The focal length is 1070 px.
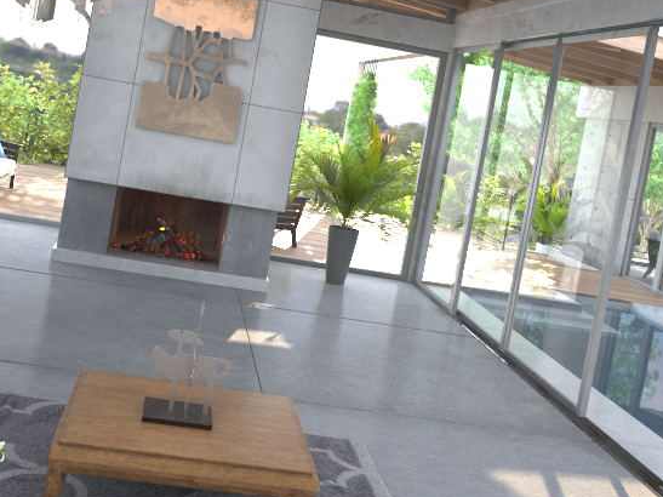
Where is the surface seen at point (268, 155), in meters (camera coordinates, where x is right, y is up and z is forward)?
(-0.59, 0.86, 9.98)

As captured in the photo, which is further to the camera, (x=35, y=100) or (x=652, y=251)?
(x=652, y=251)

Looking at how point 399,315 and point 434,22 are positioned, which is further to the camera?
point 434,22

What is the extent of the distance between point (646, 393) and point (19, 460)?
576cm

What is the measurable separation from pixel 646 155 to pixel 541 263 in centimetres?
880

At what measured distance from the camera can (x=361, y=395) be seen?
705cm

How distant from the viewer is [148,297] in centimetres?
896

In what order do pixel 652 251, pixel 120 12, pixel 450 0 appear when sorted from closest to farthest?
pixel 120 12
pixel 450 0
pixel 652 251

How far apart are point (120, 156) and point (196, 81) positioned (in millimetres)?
979

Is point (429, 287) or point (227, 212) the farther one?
point (429, 287)

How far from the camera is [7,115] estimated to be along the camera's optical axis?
11681mm

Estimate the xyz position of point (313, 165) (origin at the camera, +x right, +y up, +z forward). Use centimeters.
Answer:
(-21, 95, 1221)

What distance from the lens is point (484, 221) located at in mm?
10392

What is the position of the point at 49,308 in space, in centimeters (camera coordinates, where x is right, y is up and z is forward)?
(-206, -43, 793)

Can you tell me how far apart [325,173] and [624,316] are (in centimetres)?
435

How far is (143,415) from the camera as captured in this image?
15.1 feet

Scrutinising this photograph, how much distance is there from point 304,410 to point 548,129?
372 cm

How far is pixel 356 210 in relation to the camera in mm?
11559

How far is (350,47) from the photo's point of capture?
1207cm

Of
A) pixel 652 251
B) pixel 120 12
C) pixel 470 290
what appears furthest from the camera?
pixel 652 251

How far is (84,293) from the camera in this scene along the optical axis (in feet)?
28.4

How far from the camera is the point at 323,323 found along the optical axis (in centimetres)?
920

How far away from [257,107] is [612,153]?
361cm
